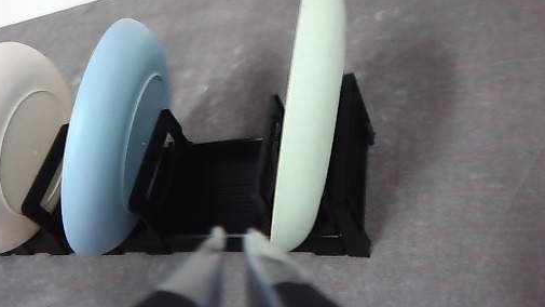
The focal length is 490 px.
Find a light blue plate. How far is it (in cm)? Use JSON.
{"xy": [122, 97], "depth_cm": 34.2}
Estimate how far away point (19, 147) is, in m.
0.443
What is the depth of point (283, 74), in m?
0.538
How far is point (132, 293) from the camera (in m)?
0.442
